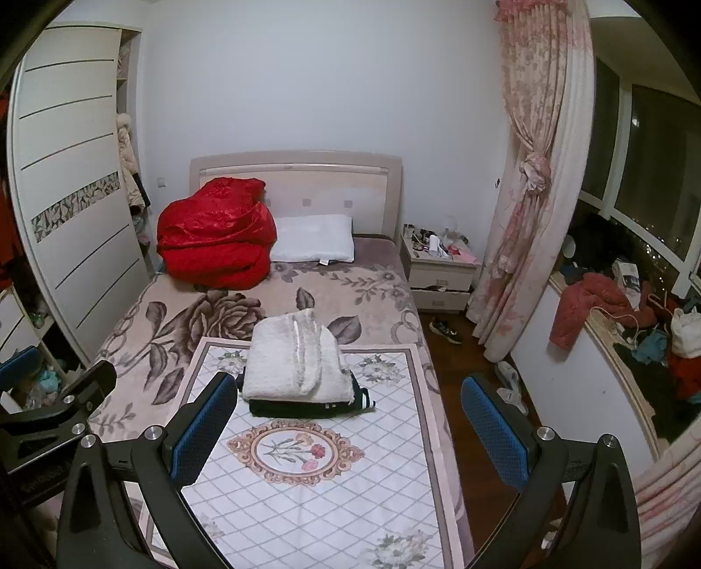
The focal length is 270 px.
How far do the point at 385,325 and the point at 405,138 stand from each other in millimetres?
1144

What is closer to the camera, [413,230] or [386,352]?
[386,352]

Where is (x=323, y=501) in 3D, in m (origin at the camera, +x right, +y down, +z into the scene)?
(-0.065, 0.521, 0.538)

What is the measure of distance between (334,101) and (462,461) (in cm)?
203.5

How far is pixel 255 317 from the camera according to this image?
1091mm

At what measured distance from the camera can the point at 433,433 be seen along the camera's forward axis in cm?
71.7

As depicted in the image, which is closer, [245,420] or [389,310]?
[245,420]

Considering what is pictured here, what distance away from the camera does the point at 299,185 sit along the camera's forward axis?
1.531m

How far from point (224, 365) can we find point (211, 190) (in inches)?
37.50

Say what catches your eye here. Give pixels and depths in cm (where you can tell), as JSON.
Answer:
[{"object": "dark garment", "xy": [307, 409], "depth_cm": 74.6}, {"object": "cluttered window ledge", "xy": [635, 324]}]

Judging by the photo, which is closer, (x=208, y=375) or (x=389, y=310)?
(x=208, y=375)

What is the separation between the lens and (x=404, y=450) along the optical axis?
0.673 m

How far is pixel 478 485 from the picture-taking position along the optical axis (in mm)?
901

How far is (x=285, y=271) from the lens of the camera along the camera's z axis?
1.360 m

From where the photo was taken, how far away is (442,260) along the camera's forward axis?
1583mm

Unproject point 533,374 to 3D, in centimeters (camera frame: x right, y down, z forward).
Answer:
(104.9, 45.0, 123.4)

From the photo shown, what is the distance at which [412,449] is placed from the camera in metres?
0.677

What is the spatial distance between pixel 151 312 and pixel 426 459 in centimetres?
129.1
